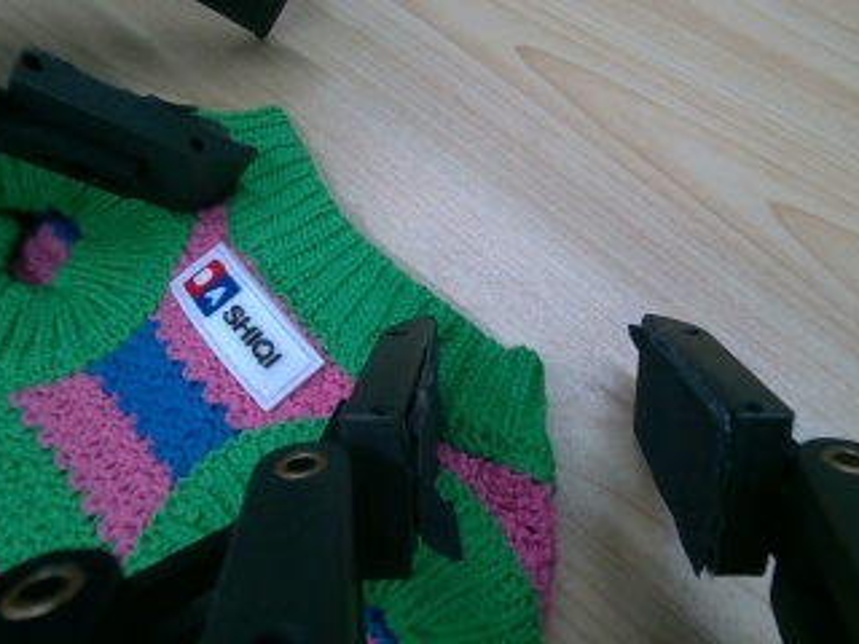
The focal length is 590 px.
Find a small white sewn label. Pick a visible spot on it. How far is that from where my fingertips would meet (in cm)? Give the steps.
Where the fingertips would meet: at (536, 355), depth ≈ 11.2 cm
Small white sewn label: at (245, 323), depth ≈ 10.2 cm
Ahead = object depth - fingertip depth = 10.2 - 11.2 = -1.0 cm
Right of the fingertips ≈ -5.2 cm
Down from the fingertips ≈ -0.6 cm
Distance = √(ahead² + right² + down²) = √((-1.0)² + (-5.2)² + (-0.6)²) = 5.3 cm
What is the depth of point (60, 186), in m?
0.125
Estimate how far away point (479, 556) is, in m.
0.086
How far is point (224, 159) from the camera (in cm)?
10.4
